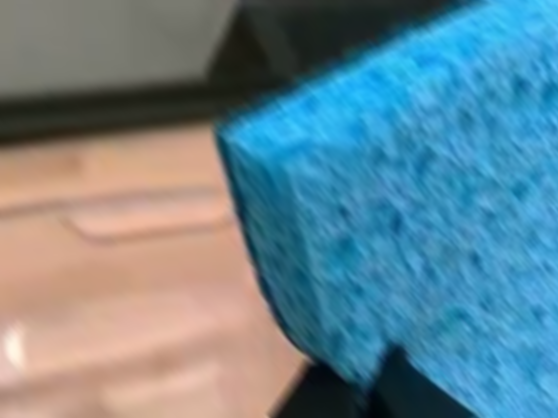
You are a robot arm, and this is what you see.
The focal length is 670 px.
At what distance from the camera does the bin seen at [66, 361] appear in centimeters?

30.5 cm

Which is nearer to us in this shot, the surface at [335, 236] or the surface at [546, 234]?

the surface at [335, 236]

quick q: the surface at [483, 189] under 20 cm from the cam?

yes

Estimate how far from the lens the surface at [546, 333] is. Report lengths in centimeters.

11.9 cm

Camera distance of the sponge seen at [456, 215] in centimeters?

9.7 cm

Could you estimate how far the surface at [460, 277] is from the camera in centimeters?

10.2 cm

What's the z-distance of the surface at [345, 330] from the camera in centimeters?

9.1 cm

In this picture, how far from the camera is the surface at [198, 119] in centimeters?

37.9 cm

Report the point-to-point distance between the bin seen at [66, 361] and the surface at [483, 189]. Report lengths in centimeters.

25.4 cm

